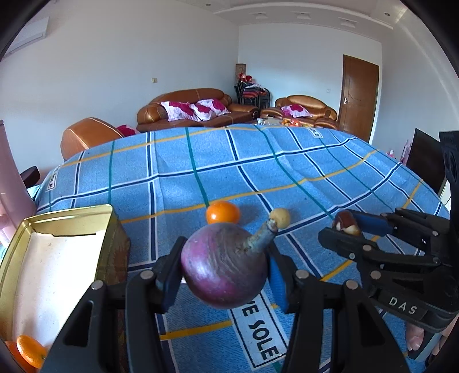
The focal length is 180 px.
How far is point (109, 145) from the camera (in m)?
0.286
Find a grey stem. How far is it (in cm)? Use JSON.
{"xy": [258, 241], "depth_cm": 8.2}
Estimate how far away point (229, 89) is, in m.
3.619
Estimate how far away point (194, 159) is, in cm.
29.8
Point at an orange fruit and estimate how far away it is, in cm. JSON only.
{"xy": [220, 211], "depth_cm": 18.8}
